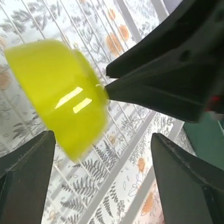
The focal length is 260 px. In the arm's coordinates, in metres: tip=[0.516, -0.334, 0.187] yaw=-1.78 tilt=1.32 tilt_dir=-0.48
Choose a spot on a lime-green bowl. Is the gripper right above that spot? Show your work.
Lime-green bowl: at (60, 94)
Where the gripper would land: (58, 146)
Offset right in the image ≈ -0.007 m
Offset up in the image ≈ 0.034 m
Image right, in the arm's axes = (cos(yaw), sin(yaw)) = (cos(-1.78), sin(-1.78)) = (-0.208, -0.978)
Image up, in the arm's axes = (-sin(yaw), cos(yaw)) = (0.978, -0.208)
Move = offset right × image right + offset up × image up = -0.007 × (-0.208, -0.978) + 0.034 × (0.978, -0.208) = (0.035, 0.000) m
New position = tip + move = (0.516, -0.334) + (0.035, 0.000) = (0.551, -0.334) m
Length of the move = √(0.035² + 0.000²) = 0.035 m
Lined up (within 0.02 m)? 0.035 ≥ 0.02, so no
